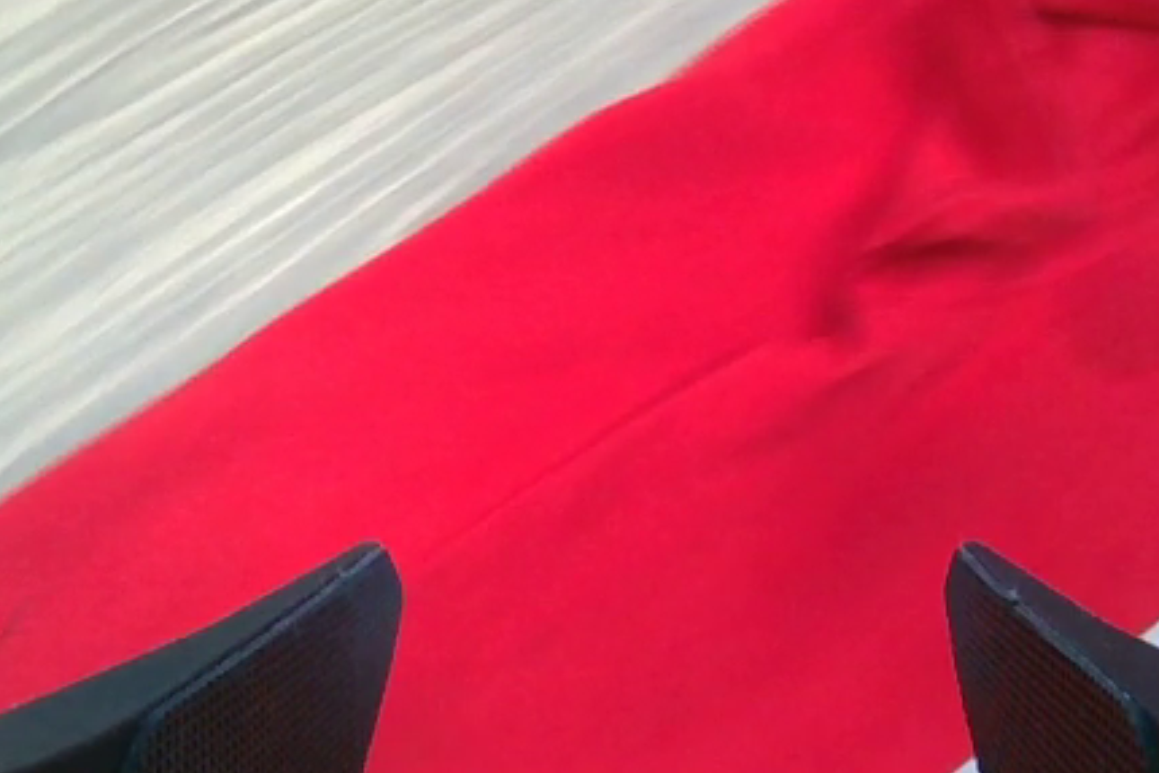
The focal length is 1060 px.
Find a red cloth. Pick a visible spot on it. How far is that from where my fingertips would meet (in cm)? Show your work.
Where the fingertips would meet: pixel (665, 569), depth ≈ 14.9 cm
Red cloth: pixel (1138, 173), depth ≈ 28.9 cm
Ahead = object depth − fingertip depth = 28.9 − 14.9 = 14.0 cm
Right of the fingertips ≈ 12.4 cm
Down from the fingertips ≈ -9.1 cm
Total distance = √(ahead² + right² + down²) = √(14.0² + 12.4² + (-9.1)²) = 20.8 cm
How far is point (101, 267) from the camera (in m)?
0.293
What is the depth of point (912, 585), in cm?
27.4
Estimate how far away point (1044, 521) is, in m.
0.275
